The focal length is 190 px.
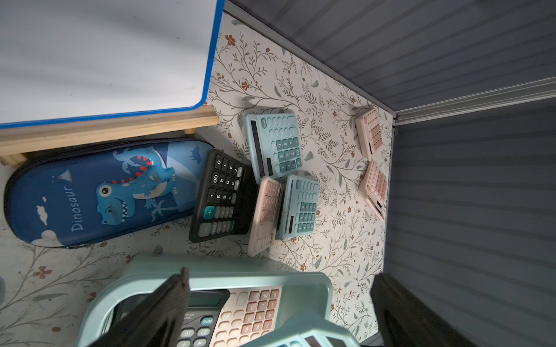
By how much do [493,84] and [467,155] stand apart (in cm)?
18.4

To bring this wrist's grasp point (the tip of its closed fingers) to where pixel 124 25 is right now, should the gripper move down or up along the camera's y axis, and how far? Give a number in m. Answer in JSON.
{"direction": "up", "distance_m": 0.146}

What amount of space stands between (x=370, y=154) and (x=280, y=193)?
1.000 ft

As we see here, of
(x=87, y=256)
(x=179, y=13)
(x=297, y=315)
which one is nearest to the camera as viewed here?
(x=179, y=13)

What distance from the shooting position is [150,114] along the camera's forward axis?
8.24 inches

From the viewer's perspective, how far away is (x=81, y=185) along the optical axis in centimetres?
22.1

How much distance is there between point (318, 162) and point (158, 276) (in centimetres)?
39.3

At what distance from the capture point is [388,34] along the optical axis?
404mm

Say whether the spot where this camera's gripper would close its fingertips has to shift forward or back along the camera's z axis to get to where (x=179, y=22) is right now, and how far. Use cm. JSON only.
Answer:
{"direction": "forward", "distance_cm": 5.1}

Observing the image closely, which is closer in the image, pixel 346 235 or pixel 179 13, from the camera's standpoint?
pixel 179 13

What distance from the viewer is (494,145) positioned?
1.784 feet

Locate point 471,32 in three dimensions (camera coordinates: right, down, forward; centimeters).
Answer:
(37.0, -25.3, 37.2)

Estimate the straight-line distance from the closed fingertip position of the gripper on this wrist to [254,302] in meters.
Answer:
0.284

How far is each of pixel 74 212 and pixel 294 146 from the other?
349 mm

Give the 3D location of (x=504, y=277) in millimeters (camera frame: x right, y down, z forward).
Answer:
(584, 251, 500)

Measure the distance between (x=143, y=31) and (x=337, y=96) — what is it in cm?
47.0

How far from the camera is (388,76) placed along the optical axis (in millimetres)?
538

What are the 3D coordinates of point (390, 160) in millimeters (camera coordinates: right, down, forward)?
(430, -47, 742)

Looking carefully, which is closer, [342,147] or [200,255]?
[200,255]

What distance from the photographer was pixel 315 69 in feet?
1.554

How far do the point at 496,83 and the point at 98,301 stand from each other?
0.853 metres

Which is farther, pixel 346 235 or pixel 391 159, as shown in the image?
pixel 391 159

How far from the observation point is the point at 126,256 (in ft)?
0.898

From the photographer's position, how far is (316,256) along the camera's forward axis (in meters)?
0.486

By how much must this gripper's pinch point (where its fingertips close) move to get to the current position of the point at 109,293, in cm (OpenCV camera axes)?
(-13.2, 3.8, 5.8)

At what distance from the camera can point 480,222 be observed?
0.547 metres

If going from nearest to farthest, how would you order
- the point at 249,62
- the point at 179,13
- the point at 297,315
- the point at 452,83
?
the point at 179,13
the point at 297,315
the point at 249,62
the point at 452,83
